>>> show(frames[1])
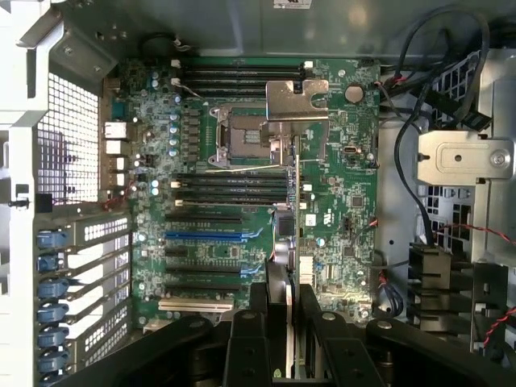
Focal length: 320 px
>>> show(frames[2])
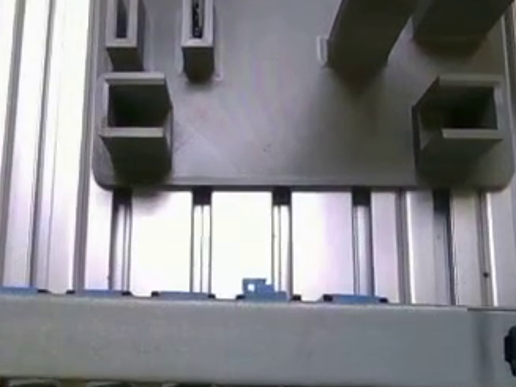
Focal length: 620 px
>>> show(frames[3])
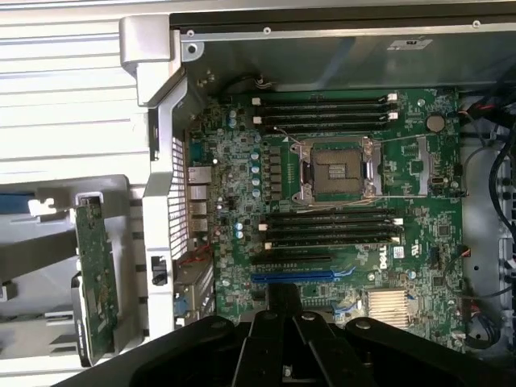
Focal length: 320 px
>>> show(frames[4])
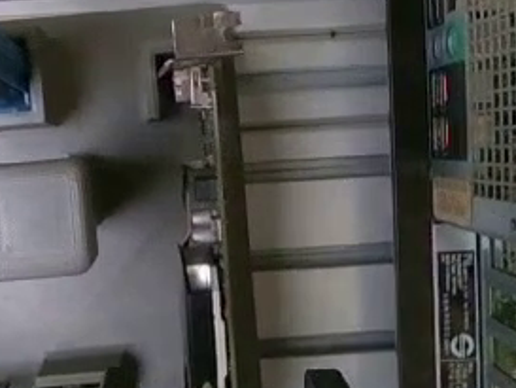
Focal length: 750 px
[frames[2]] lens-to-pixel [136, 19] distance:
294 mm
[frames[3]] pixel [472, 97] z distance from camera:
359 mm
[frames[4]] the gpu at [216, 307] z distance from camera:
251 mm
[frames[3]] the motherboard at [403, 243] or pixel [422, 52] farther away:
the motherboard at [403, 243]
